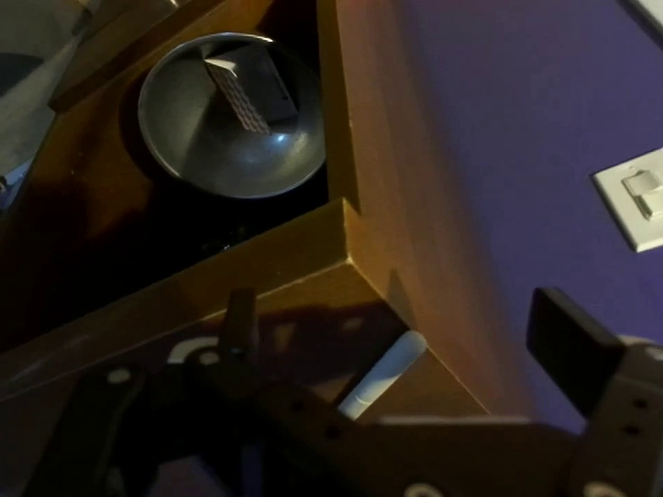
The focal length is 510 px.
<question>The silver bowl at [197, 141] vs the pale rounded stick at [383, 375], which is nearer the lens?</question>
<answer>Pretty sure it's the pale rounded stick.</answer>
